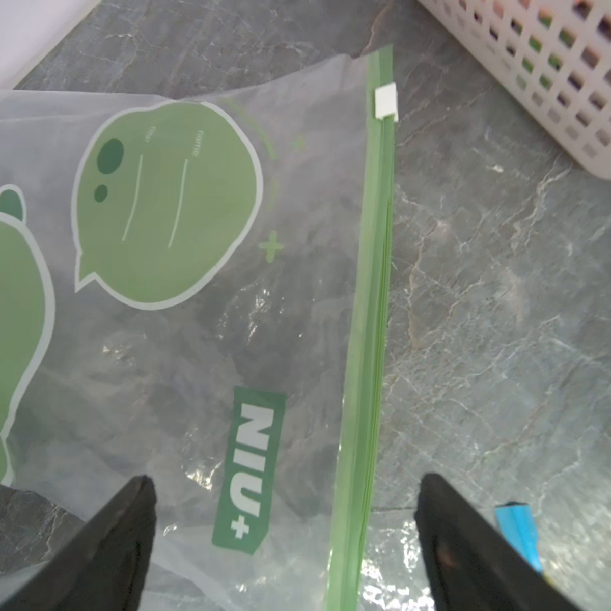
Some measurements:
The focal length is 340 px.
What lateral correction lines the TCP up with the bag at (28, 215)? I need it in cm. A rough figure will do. Left by 16 centimeters
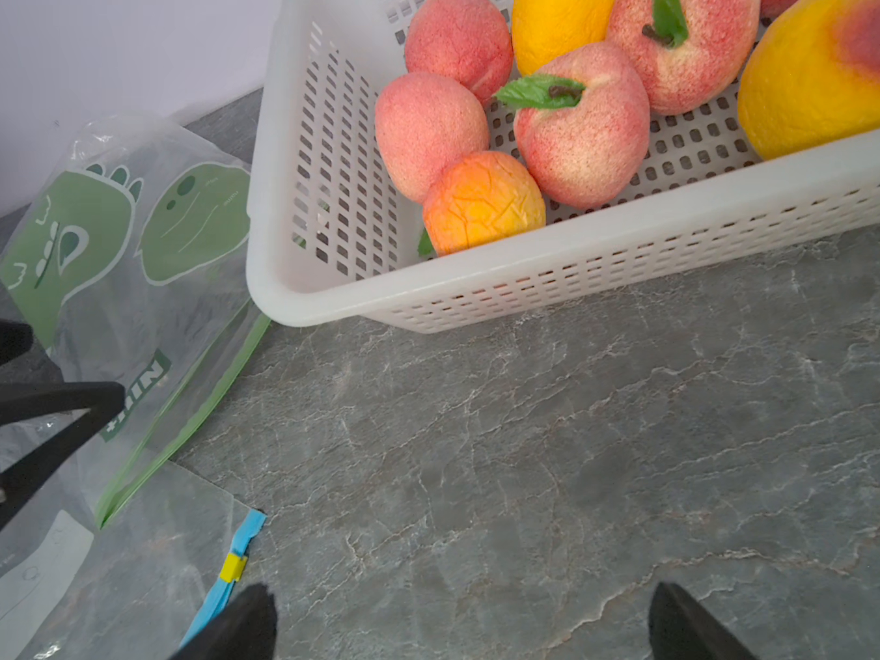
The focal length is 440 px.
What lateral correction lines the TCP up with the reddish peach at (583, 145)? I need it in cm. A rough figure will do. Right by 6 centimeters
